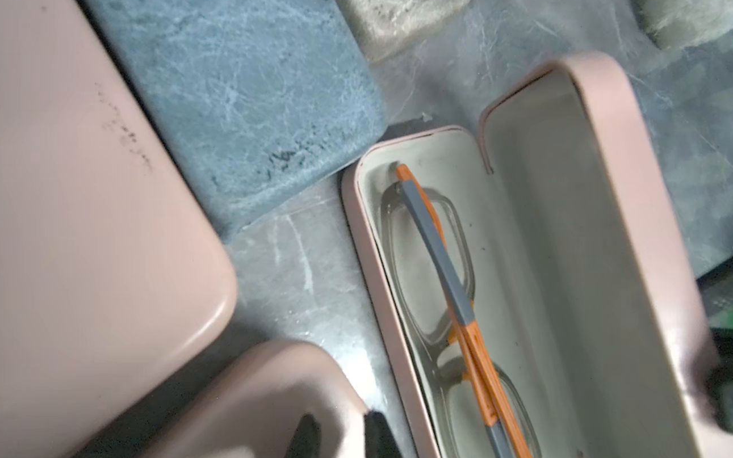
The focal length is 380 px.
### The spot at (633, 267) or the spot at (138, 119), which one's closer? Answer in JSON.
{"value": "spot at (138, 119)"}

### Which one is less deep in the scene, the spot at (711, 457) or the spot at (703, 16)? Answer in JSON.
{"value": "spot at (711, 457)"}

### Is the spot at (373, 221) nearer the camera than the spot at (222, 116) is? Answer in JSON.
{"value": false}

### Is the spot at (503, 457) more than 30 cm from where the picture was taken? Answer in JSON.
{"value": false}

